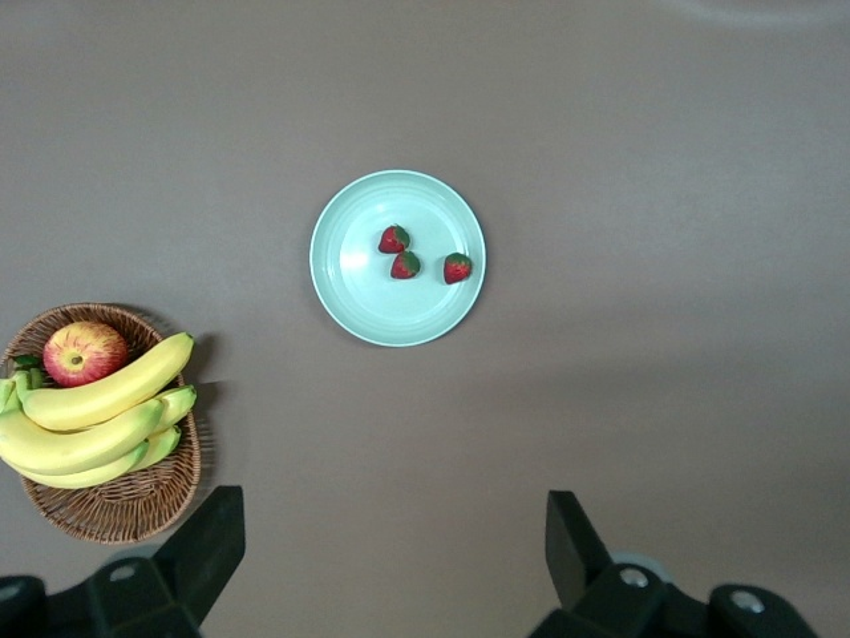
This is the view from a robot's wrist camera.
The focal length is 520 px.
Report the depth value at the plate seen at x=360, y=285. (Unit: meters)
0.601
0.3 meters of clearance, enough for the plate seen at x=360, y=285?
yes
Work out how far the basket seen at x=128, y=496 is from the plate seen at x=360, y=285. (Unit: meters)
0.374
The basket seen at x=128, y=496 is how far from the camera (meters)?
0.606
